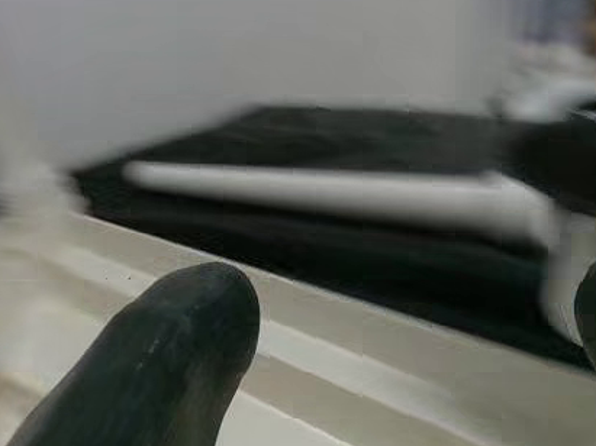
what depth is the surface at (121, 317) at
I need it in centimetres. Looks like 7.7 cm.
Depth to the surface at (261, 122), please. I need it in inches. Estimated at 33.8 in.
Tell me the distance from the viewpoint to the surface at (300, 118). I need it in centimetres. The depth is 84.5 cm.
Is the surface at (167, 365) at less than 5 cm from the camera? no
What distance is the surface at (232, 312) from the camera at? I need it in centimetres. Approximately 8.9 cm.
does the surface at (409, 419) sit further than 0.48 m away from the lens no
